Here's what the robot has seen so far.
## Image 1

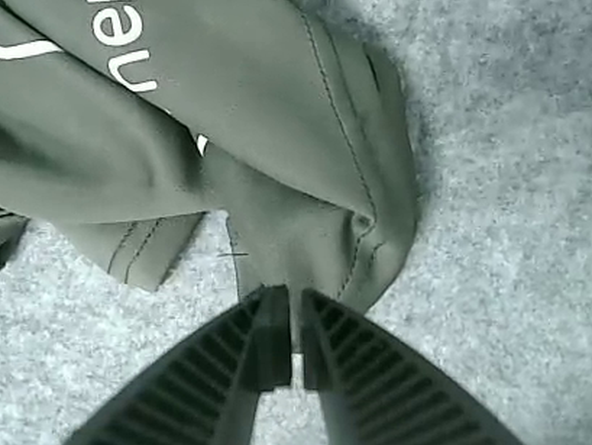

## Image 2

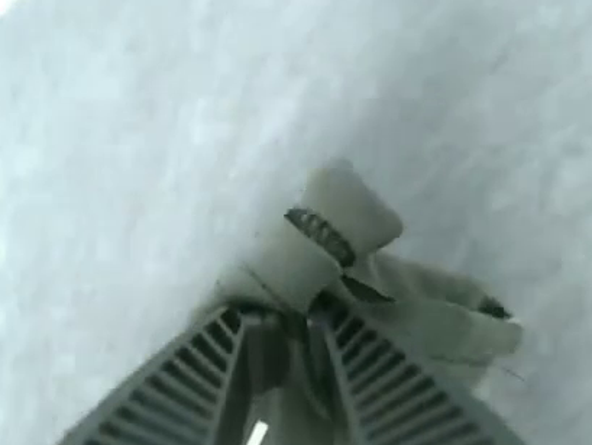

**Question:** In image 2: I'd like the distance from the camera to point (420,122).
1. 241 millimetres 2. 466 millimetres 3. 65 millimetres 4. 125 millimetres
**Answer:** 1.

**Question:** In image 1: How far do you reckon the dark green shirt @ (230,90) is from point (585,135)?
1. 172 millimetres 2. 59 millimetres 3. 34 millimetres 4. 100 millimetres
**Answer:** 4.

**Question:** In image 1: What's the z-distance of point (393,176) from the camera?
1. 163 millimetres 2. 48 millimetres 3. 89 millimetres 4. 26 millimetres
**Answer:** 1.

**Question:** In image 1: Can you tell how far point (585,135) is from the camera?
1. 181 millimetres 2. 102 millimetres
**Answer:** 1.

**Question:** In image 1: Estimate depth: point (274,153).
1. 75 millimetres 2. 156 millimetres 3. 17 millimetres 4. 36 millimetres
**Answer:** 2.

